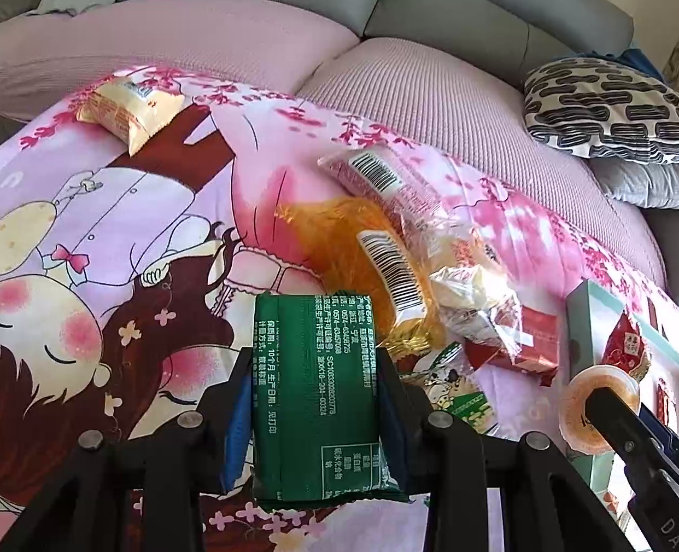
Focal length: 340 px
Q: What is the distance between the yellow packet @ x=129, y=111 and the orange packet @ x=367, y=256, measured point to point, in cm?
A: 19.7 centimeters
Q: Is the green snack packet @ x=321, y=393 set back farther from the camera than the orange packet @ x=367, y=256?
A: No
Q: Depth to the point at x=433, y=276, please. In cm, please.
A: 16.1 centimeters
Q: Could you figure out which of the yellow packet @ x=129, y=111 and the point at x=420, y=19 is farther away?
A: The point at x=420, y=19
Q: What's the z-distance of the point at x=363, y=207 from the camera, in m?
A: 0.185 meters
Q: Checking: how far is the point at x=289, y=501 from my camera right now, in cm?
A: 8.6 centimeters
